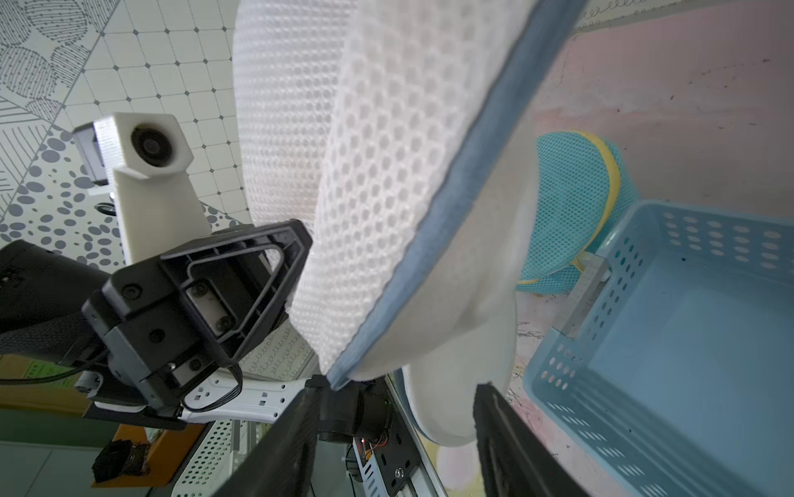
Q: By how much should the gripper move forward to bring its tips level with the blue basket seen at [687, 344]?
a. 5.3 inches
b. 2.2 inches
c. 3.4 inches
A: a
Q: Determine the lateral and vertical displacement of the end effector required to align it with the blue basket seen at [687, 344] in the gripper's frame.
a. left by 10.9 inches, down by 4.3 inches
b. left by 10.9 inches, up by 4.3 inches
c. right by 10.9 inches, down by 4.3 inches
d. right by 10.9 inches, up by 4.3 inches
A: c
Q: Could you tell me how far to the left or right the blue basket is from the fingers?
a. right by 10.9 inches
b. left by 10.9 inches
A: a
